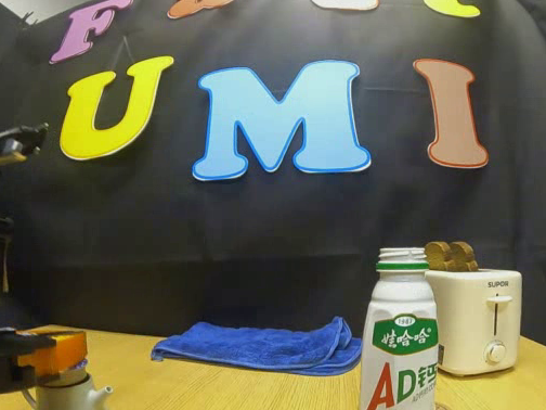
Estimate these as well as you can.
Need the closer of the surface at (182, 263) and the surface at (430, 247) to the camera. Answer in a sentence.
Looking at the surface at (182, 263) and the surface at (430, 247), the camera sits closer to the surface at (430, 247).
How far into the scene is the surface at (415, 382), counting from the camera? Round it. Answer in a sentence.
The estimated depth of the surface at (415, 382) from the camera is 19 centimetres.
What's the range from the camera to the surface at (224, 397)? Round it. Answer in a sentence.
The photo places the surface at (224, 397) at a depth of 35 centimetres.
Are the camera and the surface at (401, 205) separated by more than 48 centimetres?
Yes
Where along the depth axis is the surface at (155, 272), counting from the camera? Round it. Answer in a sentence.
The photo places the surface at (155, 272) at a depth of 68 centimetres.
